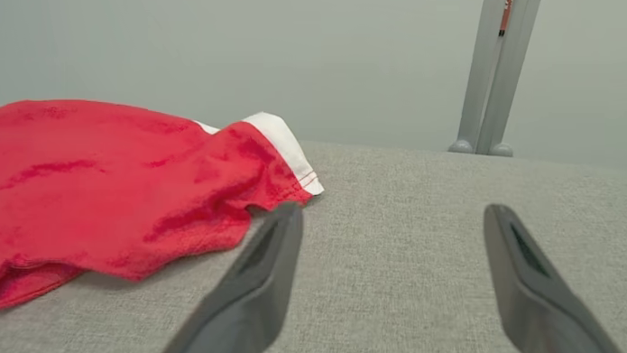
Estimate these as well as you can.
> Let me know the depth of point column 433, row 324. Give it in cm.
Around 21.3 centimetres.
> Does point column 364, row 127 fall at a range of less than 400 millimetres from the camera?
Nope.
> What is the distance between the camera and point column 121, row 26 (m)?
Around 0.685 metres.
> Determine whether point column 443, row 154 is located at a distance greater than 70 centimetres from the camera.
Nope.
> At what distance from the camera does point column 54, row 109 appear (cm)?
Around 37.7 centimetres.
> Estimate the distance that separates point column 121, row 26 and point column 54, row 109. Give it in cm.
Around 35.6 centimetres.
